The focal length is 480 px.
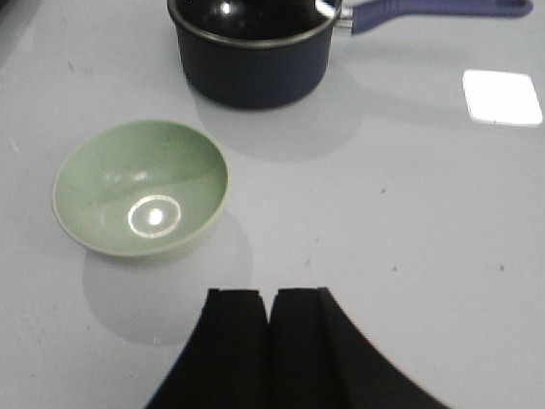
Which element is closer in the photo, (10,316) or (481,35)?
(10,316)

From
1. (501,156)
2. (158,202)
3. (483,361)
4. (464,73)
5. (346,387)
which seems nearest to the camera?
(346,387)

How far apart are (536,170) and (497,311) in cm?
16.0

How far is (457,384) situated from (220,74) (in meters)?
0.330

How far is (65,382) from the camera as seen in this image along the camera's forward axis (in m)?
0.338

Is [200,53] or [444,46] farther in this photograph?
[444,46]

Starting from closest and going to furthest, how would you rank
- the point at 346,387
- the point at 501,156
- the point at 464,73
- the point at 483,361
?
1. the point at 346,387
2. the point at 483,361
3. the point at 501,156
4. the point at 464,73

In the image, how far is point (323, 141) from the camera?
47.6 cm

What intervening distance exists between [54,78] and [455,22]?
476 millimetres

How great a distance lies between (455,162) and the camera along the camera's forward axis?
467mm

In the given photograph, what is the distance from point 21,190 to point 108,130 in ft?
0.333

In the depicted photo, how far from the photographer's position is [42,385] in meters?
0.336

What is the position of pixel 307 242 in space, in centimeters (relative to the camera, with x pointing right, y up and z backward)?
(2.9, -3.3, -40.8)

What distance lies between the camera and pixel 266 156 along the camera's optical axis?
1.519 ft

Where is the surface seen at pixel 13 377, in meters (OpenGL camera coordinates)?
(-0.183, -0.121, -0.338)

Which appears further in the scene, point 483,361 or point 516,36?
point 516,36

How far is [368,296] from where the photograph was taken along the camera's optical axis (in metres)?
0.383

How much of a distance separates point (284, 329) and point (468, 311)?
323 millimetres

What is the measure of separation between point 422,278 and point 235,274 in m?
0.152

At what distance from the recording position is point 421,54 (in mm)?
558

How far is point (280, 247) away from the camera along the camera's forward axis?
405 mm

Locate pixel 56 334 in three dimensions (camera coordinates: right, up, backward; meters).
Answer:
(-0.160, -0.096, -0.356)

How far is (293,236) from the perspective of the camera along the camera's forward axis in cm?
41.2
